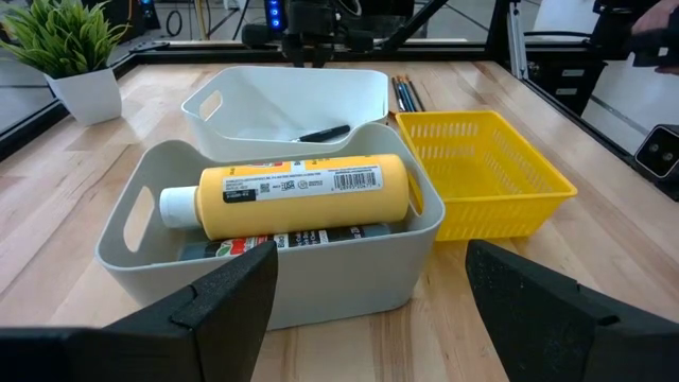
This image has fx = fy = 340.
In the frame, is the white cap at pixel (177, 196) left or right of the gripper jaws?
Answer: Left.
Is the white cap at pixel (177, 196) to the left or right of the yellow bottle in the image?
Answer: Left.
